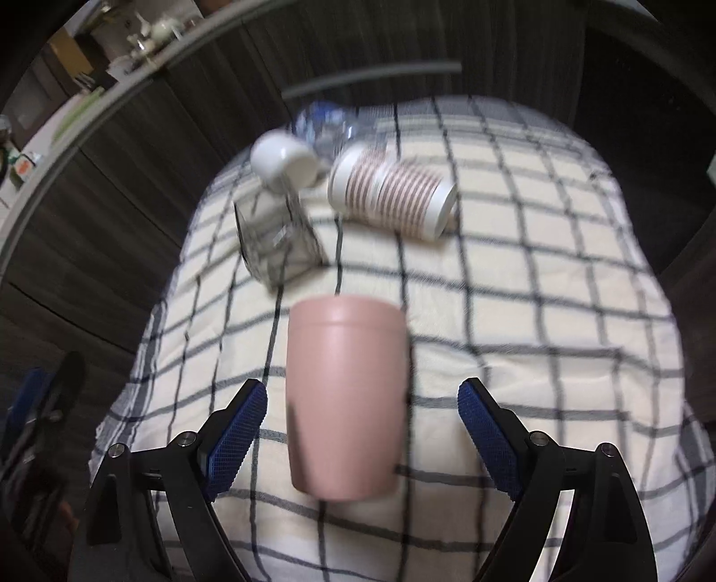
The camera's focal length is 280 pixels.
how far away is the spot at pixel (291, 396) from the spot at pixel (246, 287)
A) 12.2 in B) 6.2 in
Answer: B)
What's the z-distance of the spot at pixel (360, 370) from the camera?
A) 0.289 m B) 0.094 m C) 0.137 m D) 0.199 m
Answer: C)
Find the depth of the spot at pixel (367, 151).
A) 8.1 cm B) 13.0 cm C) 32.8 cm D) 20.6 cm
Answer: D)
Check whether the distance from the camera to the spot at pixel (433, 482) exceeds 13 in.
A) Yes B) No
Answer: B)
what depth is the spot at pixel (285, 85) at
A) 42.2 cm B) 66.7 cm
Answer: B)
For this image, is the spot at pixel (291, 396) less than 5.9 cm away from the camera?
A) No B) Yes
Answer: A)
